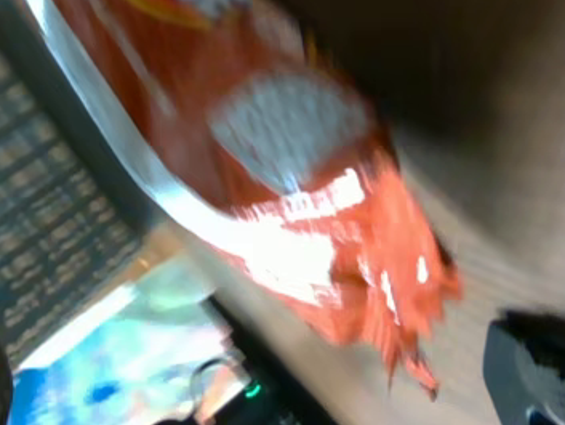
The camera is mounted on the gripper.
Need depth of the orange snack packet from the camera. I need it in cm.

~7.1 centimetres

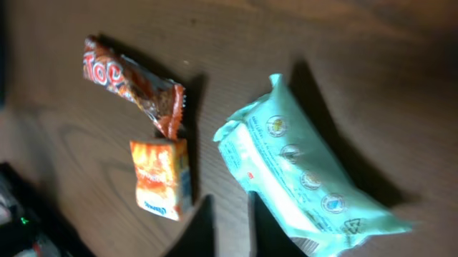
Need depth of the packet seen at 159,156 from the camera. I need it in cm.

~20.5 centimetres

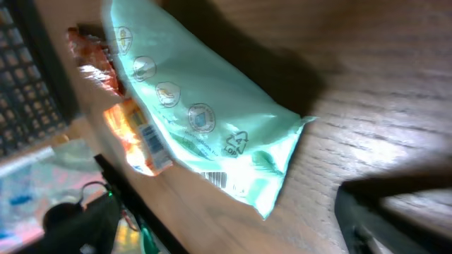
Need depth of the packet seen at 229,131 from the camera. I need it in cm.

~8.7 centimetres

